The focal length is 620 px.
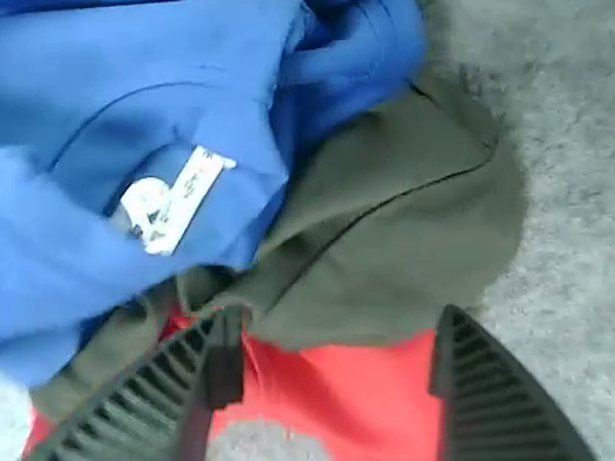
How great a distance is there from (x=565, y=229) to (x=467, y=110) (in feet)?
0.204

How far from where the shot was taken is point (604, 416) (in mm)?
242

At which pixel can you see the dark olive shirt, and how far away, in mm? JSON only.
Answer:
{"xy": [391, 233], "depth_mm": 218}

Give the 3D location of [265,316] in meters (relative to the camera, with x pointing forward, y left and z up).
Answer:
(0.201, 0.014, -0.028)

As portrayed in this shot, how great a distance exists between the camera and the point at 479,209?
220 millimetres

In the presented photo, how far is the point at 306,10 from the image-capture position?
0.629ft

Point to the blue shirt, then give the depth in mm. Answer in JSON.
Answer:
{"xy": [46, 93], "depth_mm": 178}

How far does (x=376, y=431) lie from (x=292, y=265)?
6.7 cm

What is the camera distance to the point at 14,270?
16.0 centimetres

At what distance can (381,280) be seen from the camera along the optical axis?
21.5 centimetres

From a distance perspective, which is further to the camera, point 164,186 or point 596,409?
point 596,409

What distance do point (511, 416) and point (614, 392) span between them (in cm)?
16.9

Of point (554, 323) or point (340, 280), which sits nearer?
point (340, 280)

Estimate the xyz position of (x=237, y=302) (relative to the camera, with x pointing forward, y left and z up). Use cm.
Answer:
(20.3, 2.3, -2.4)

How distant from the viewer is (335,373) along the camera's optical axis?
0.225 metres

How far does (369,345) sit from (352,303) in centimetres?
1.7

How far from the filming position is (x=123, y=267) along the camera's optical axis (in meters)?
0.167

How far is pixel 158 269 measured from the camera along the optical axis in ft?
0.563

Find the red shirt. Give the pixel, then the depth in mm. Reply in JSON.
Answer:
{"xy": [363, 399], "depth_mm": 223}

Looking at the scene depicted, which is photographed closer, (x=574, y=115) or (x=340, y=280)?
(x=340, y=280)
